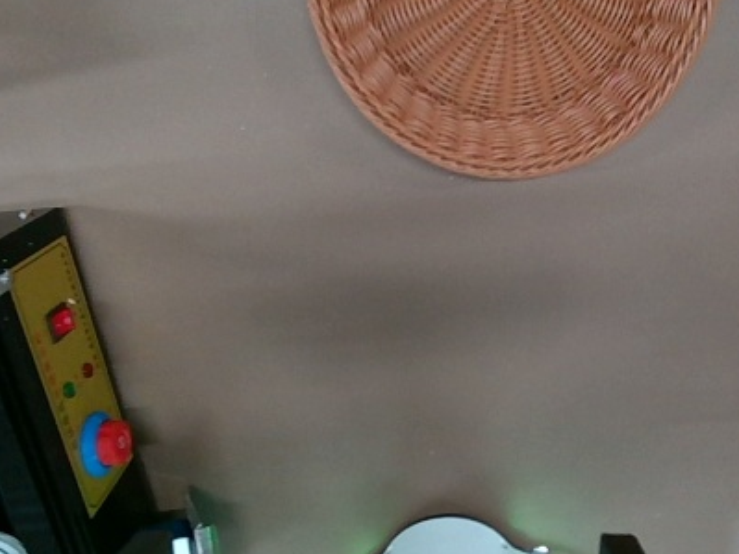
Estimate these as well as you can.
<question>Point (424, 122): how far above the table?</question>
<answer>It's 0.033m up.</answer>
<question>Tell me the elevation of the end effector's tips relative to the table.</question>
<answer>I'd estimate 0.483m.</answer>
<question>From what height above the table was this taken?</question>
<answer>The camera is at 0.612m.</answer>
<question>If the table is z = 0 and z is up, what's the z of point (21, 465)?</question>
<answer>Its height is 0.128m.</answer>
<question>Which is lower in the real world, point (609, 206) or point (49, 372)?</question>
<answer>It's point (609, 206).</answer>
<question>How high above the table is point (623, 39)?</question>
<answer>Its height is 0.015m.</answer>
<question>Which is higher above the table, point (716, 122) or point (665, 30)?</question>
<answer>Point (665, 30) is higher.</answer>
